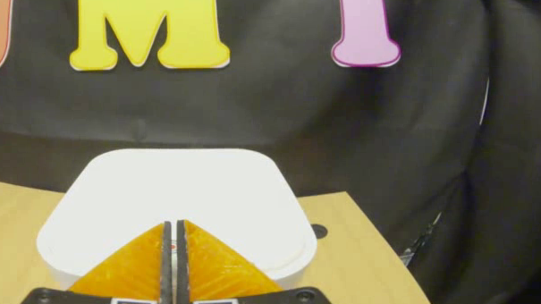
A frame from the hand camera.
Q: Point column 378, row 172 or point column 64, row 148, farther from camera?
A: Point column 378, row 172
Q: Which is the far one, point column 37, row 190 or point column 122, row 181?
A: Point column 37, row 190
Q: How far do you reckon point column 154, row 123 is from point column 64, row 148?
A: About 24 cm
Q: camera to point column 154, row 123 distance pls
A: About 57 cm
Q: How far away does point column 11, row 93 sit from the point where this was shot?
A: About 45 cm
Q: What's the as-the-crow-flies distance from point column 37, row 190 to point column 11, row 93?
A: About 31 cm
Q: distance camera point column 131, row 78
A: About 52 cm
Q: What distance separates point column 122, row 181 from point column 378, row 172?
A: About 64 cm
